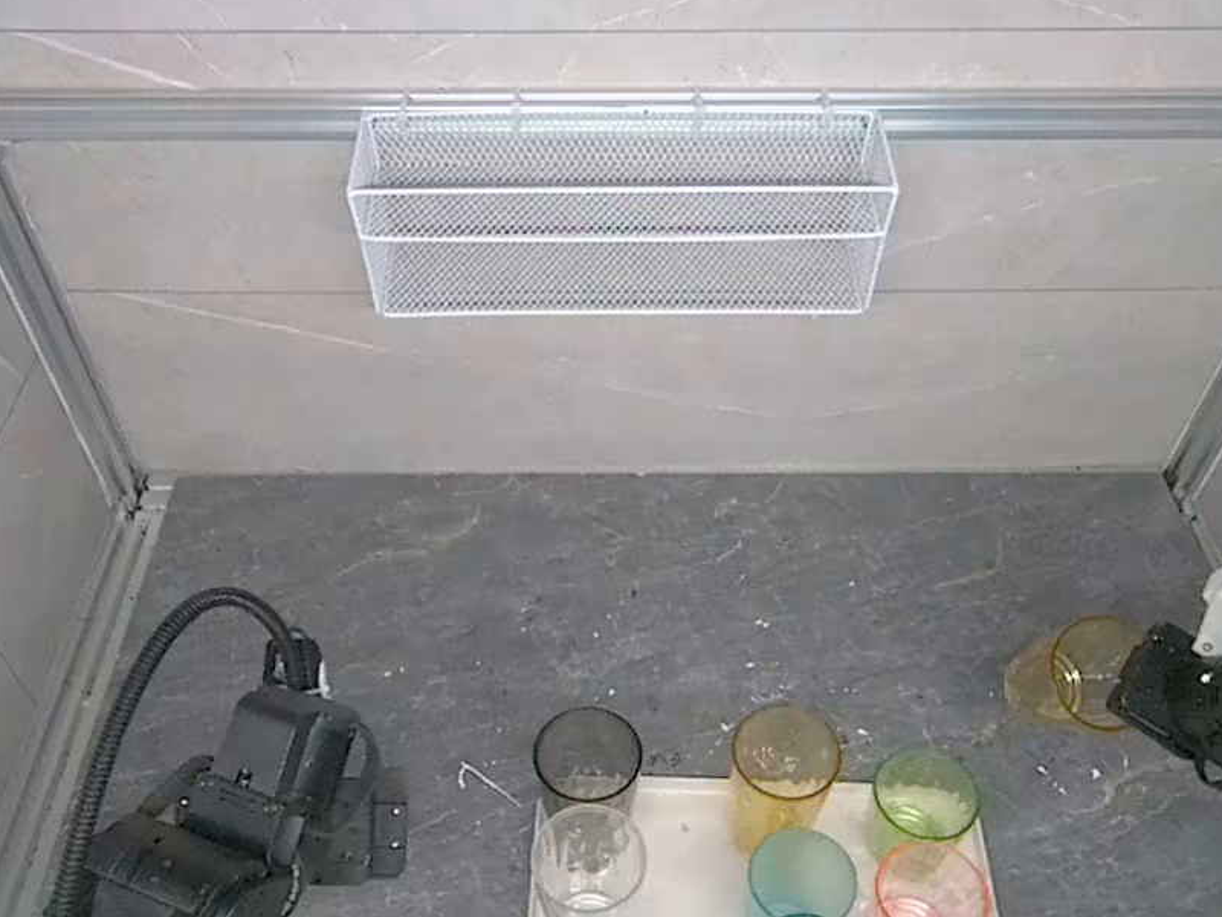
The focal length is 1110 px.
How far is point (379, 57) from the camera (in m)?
0.91
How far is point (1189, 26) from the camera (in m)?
0.90
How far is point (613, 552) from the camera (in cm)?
117.1
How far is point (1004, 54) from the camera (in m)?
0.92
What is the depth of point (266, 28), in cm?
89.9
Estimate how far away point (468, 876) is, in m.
0.94
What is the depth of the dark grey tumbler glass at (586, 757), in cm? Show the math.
Real span ≈ 8.8 cm
Edge pixels: (529, 757), (642, 757)
Span in the image = 642 - 529 = 113 px
Depth = focal length * real span / span in the image = 1110 * 8.8 / 113 = 86.4 cm
